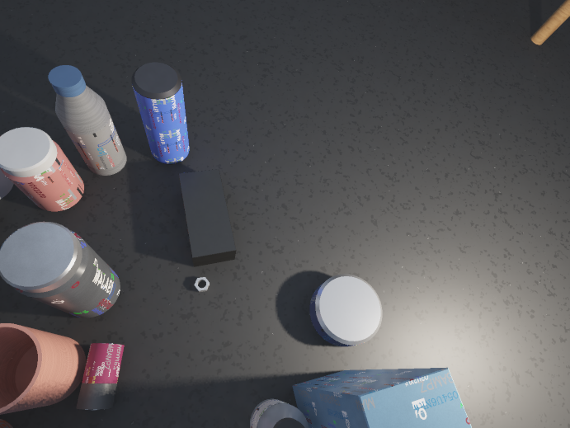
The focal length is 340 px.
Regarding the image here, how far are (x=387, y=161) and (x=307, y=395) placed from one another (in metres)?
0.38

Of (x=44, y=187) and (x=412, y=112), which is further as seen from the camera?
(x=412, y=112)

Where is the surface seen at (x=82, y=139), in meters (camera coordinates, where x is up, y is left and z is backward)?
(0.084, 0.233, -0.385)

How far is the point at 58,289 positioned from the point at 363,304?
0.32 metres

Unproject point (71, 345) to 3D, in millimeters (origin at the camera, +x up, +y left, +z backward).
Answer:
(-135, 219, -336)

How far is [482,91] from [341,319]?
0.56 meters

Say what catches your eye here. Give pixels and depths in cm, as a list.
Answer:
- jar [38, 168]: 34.6 cm
- bottle [87, 121]: 36.6 cm
- can [346, 310]: 40.2 cm

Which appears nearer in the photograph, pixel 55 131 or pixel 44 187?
pixel 44 187

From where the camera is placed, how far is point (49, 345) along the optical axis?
285mm

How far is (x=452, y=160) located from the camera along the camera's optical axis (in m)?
0.59

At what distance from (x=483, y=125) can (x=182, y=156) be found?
0.54 meters

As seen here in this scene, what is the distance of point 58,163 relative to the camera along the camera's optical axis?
368 millimetres

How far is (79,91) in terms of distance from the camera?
0.34m

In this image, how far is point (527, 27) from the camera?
0.81m

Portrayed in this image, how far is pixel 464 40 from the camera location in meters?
0.74

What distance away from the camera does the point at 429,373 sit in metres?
0.23

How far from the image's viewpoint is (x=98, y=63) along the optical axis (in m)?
0.53
